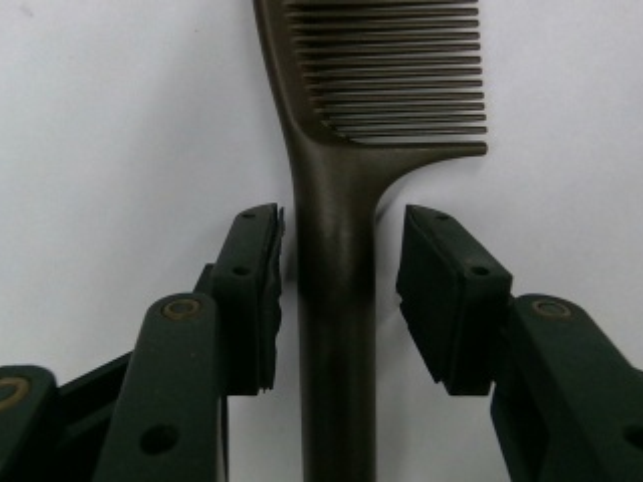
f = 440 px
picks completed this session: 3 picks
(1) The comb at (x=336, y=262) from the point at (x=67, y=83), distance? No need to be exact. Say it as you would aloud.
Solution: three inches
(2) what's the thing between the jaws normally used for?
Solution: combing hair
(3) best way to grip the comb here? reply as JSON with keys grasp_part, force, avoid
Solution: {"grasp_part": "handle", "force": "gentle but firm", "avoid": "pressing on the thin teeth"}
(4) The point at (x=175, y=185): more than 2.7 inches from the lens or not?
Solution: yes
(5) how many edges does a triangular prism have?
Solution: 9
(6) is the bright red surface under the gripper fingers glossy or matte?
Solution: surface isn't red, it's whitish and looks matte
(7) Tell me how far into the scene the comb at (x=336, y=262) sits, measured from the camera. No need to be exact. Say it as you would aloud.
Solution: four inches
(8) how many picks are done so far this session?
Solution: 3 picks
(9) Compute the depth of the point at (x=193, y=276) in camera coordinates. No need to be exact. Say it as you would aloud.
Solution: four inches
